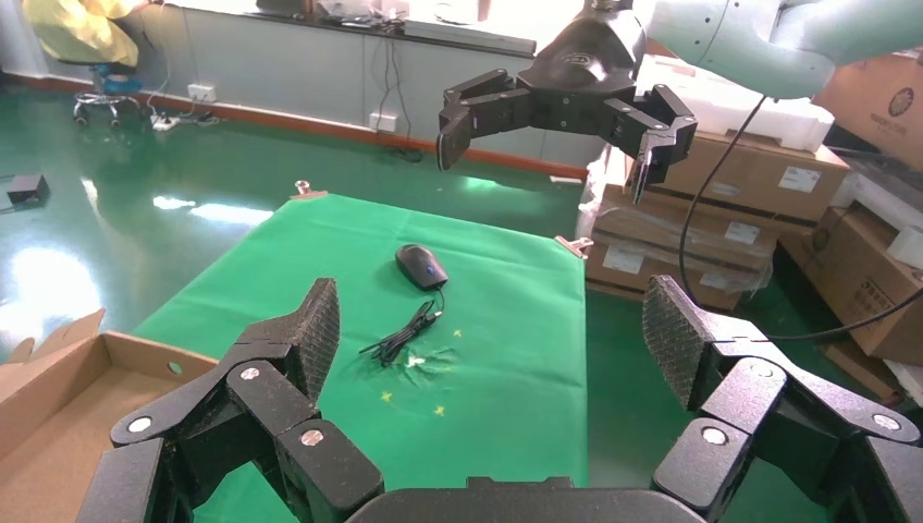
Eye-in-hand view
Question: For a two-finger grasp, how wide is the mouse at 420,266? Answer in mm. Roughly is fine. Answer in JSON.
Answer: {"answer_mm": 62}

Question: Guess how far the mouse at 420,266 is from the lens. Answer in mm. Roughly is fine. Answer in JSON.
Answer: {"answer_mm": 774}

